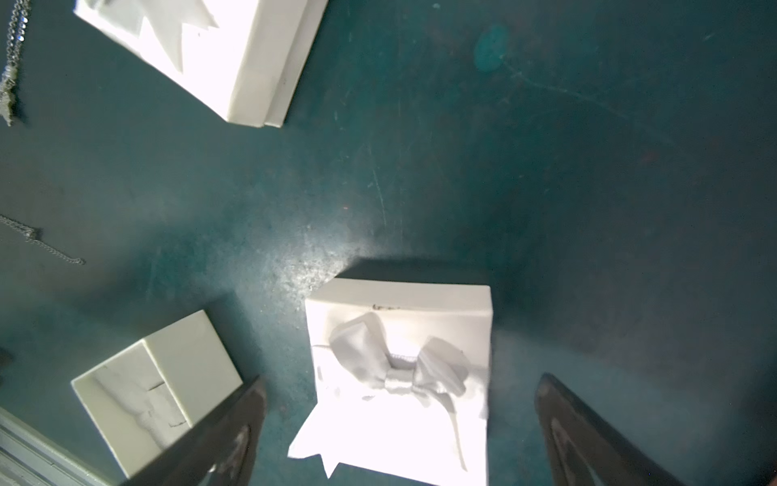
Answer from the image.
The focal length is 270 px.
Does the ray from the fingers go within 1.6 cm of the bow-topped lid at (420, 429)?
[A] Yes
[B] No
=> B
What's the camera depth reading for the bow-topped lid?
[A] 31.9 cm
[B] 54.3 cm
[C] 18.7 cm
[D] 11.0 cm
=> D
